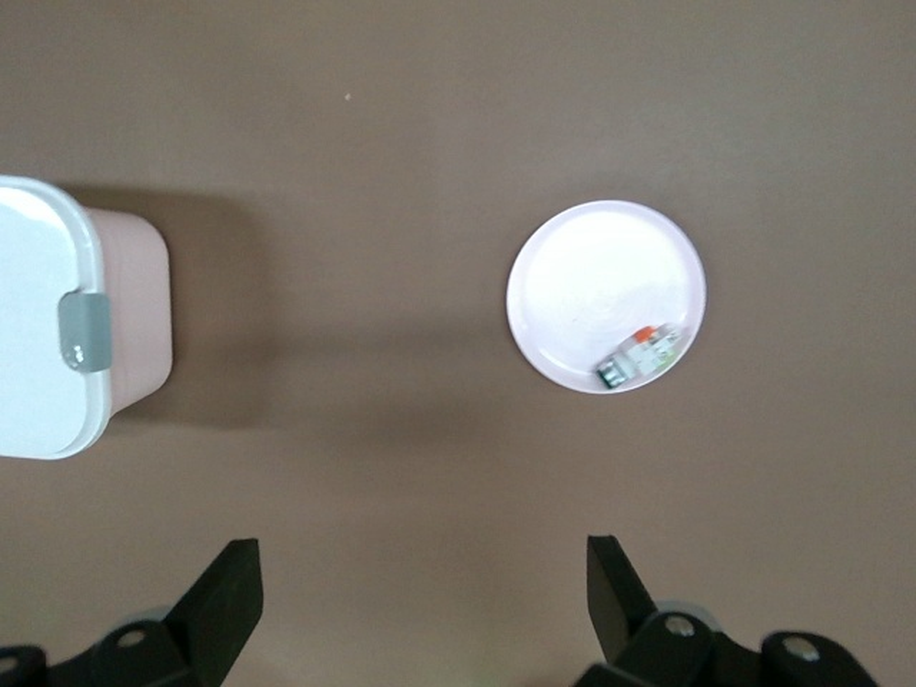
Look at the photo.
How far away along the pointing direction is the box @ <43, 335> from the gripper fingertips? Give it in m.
0.298 meters
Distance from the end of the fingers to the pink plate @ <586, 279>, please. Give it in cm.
41.4 centimeters
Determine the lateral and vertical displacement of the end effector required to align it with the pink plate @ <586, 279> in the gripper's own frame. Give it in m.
0.135 meters to the right, 0.080 meters up
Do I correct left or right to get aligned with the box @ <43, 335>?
left
